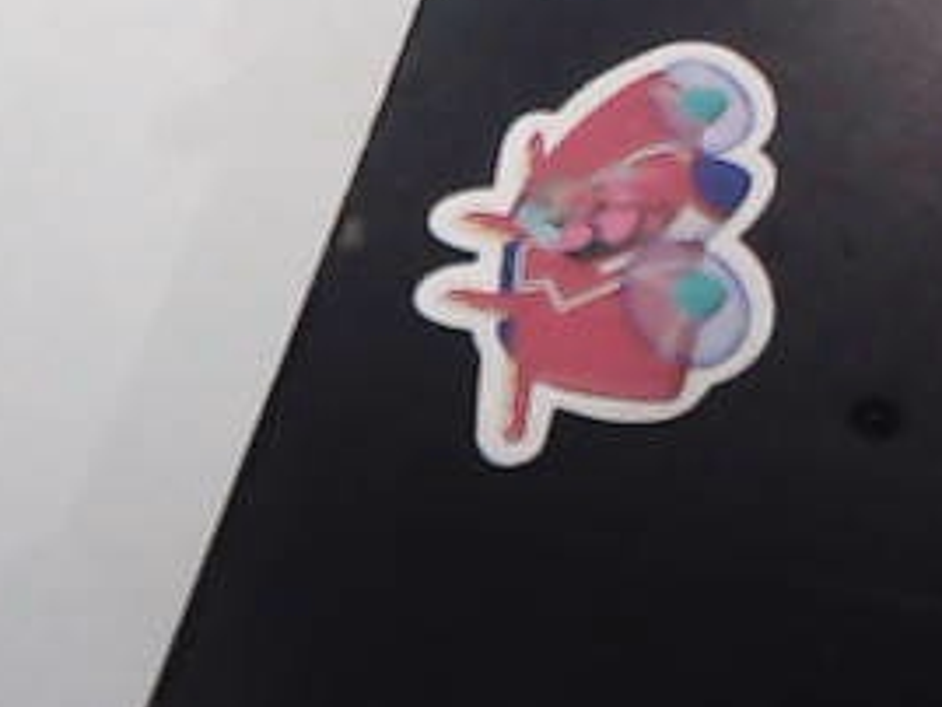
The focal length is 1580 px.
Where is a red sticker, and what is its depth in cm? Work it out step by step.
Position in the image: (600, 253)
Edges: (448, 327), (772, 184)
Apparent size = sqrt((772 - 448)**2 + (327 - 184)**2) = 354 px
Physical size ~ 3.5 cm
Depth = focal length * physical size / apparent size = 1580 * 3.5 / 354 = 15.6 cm
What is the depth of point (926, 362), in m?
0.141
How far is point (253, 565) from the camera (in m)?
0.132
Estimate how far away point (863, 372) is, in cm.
14.1
